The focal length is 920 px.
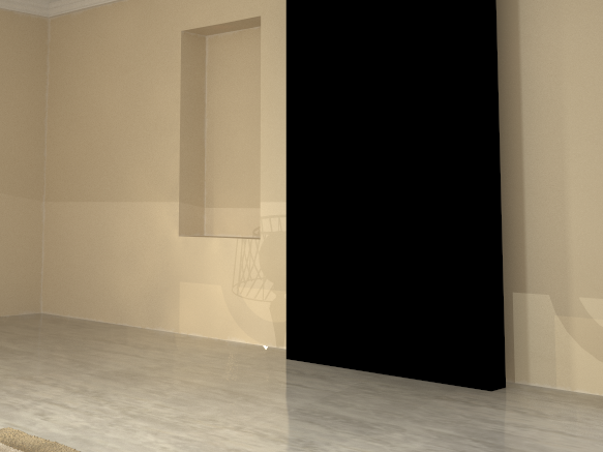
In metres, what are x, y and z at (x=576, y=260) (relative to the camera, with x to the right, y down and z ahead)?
(1.21, 0.14, 4.25)

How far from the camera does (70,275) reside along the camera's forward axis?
6.59 metres

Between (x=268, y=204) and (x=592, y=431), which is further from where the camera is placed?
(x=268, y=204)

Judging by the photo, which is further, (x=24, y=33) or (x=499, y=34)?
(x=24, y=33)

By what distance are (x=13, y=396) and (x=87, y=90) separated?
125 inches

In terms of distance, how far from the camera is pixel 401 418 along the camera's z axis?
3.64 metres

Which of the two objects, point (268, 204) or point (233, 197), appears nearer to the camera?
point (268, 204)

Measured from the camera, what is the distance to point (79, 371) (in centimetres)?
444

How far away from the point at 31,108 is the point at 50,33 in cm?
60

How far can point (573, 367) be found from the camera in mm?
4274

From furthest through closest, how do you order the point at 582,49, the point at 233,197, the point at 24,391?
the point at 233,197, the point at 582,49, the point at 24,391

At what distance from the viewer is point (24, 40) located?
6.62 metres

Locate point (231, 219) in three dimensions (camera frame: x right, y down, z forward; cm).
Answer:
(-45, -4, 590)

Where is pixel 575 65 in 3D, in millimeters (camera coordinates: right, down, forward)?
(1233, -728, 4217)

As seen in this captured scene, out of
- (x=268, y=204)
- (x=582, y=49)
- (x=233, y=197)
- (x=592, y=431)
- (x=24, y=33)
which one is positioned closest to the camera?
(x=592, y=431)

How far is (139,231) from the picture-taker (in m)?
6.12

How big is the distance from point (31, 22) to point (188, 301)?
255 centimetres

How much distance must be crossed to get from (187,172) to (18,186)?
60.1 inches

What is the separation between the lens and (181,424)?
3.43 m

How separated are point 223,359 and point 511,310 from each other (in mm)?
1483

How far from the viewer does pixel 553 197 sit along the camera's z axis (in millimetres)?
4303

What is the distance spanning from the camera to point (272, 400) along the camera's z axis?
3.90m

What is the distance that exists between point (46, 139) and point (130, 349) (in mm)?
2316
